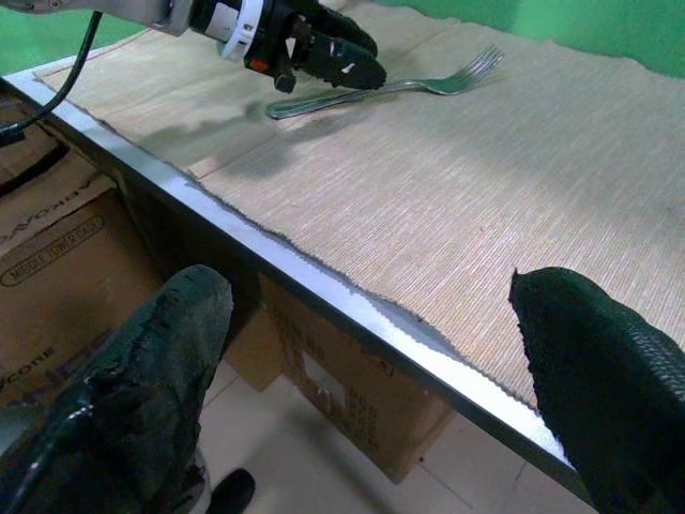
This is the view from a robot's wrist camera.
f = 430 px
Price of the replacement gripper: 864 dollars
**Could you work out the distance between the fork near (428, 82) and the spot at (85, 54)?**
The fork near (428, 82) and the spot at (85, 54) are 25.0 cm apart.

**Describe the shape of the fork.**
It is long and slender, with a narrow handle that leads to a head with several prongs.

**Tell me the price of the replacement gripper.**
864 dollars

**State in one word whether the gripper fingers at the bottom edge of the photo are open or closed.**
Open

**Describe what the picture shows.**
A robot gripper hovers near a metal fork lying on a beige cloth-covered table, with cardboard boxes on the floor below and two dark gripper fingers in the foreground.

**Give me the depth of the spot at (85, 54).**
The spot at (85, 54) has a depth from the camera of 29.6 cm.

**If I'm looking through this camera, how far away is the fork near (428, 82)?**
The fork near (428, 82) appears at a camera distance of 34.6 cm.

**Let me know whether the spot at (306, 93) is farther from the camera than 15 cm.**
Yes

